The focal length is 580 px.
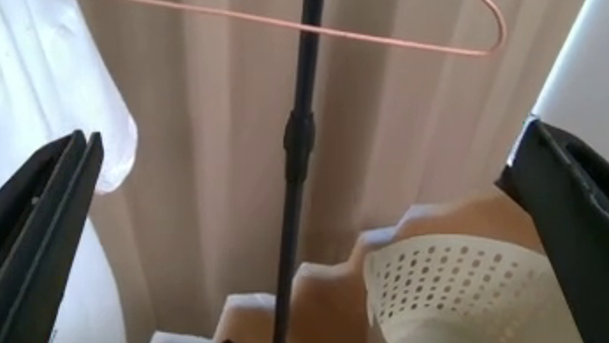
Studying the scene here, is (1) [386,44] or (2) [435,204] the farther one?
(2) [435,204]

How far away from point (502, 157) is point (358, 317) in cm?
63.2

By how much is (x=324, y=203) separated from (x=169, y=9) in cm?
65.9

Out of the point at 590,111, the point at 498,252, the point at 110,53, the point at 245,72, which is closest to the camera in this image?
the point at 110,53

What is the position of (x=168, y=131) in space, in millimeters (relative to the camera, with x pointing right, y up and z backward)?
(-201, 60, -849)

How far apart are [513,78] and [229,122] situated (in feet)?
2.477

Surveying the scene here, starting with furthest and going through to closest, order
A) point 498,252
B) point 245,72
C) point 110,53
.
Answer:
point 498,252 → point 245,72 → point 110,53

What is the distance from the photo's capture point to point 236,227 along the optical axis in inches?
45.47

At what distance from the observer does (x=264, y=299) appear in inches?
54.83

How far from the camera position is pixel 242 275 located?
4.217 feet

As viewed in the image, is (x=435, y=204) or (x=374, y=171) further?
(x=435, y=204)

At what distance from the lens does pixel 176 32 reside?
0.738 metres

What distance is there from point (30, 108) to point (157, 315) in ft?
2.651

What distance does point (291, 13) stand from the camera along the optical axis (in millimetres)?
860

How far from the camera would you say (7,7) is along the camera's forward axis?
0.471 metres

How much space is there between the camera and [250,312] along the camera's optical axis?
138.0 centimetres

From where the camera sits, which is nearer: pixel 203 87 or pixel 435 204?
pixel 203 87

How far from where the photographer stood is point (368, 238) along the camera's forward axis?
58.82 inches

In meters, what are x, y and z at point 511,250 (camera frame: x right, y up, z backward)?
(0.410, -0.158, -1.164)

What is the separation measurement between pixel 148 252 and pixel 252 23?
486 mm

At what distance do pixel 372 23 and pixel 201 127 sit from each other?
34.0cm

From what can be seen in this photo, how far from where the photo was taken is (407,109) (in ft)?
3.976

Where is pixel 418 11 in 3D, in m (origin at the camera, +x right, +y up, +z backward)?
(0.199, 0.278, -1.018)
